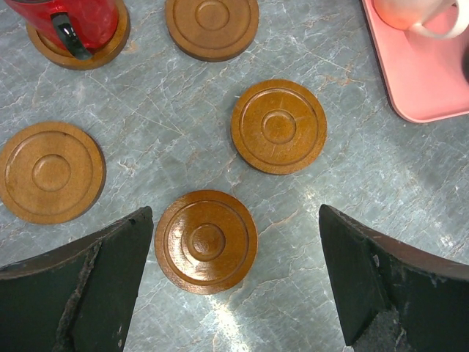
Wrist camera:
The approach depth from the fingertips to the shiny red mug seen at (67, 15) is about 18.1cm.
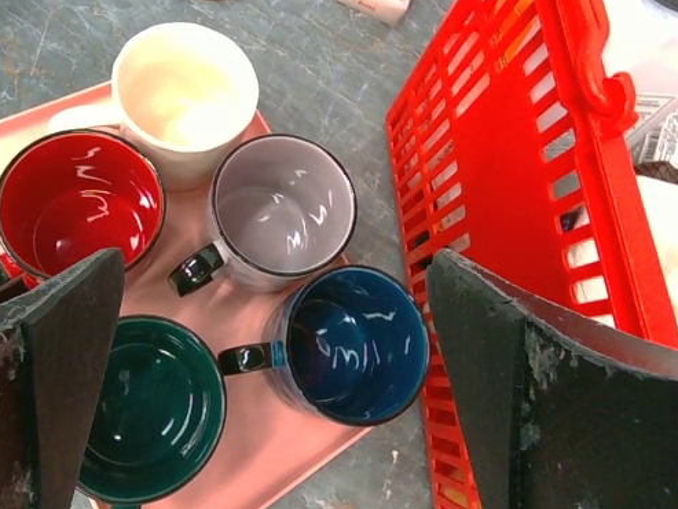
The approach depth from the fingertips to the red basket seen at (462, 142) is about 14.8cm.
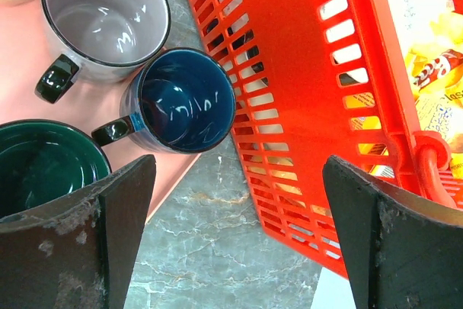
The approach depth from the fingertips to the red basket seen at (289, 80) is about 10.2cm.
